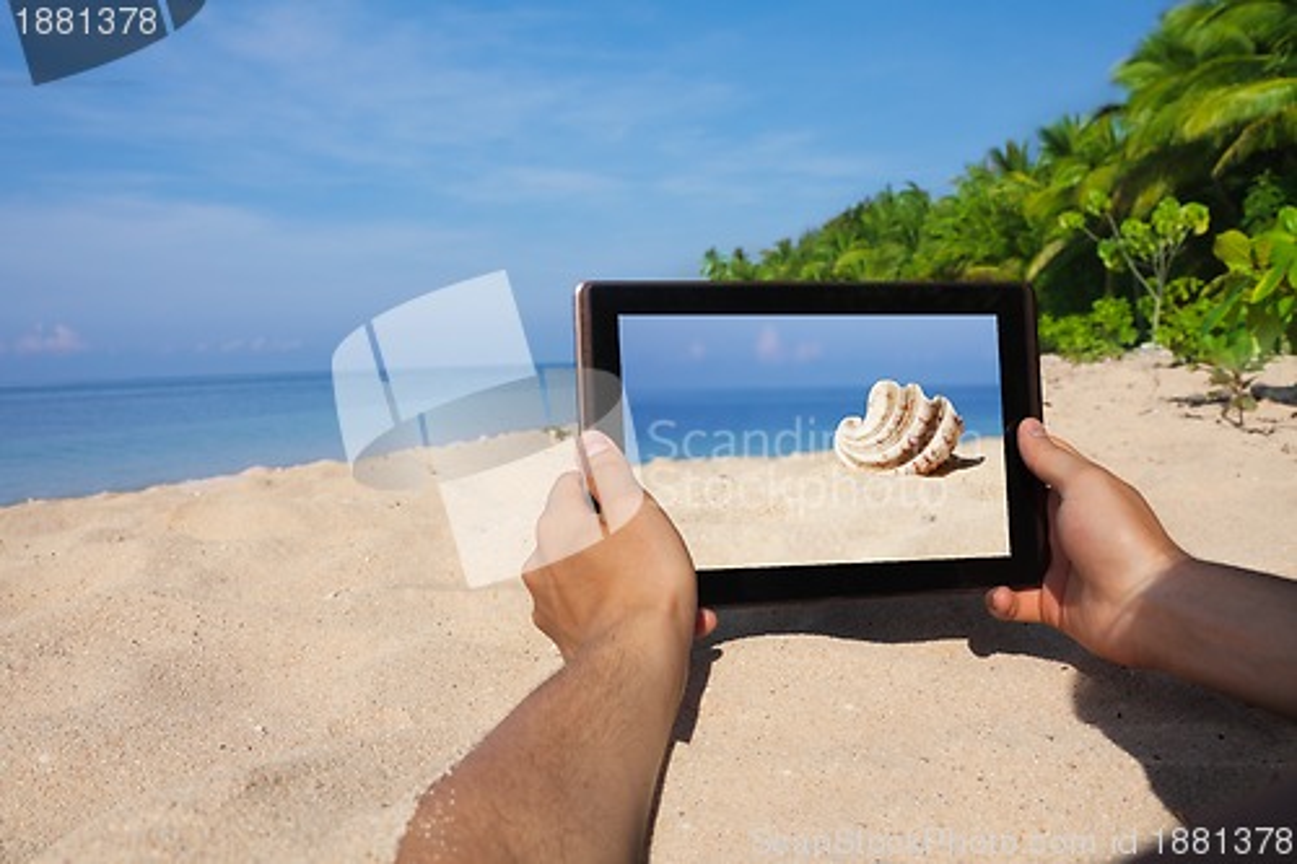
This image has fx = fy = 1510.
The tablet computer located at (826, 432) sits 83.1 cm from the camera.
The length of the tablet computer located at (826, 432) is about 26.0 cm.
